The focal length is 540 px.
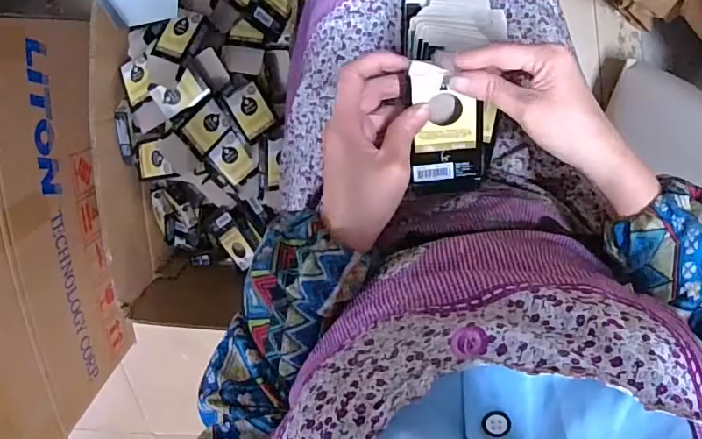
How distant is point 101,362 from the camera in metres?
0.821

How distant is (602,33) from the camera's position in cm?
91.7

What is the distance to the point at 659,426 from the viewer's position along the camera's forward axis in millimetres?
180

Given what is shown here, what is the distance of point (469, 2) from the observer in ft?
1.429

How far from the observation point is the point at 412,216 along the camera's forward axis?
0.421 meters

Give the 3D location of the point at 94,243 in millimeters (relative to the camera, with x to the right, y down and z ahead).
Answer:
(-437, 49, 840)

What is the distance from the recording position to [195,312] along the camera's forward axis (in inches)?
35.21

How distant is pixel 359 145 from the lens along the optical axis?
0.344m

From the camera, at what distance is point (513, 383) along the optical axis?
0.217 meters

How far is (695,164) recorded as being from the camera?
2.088 ft
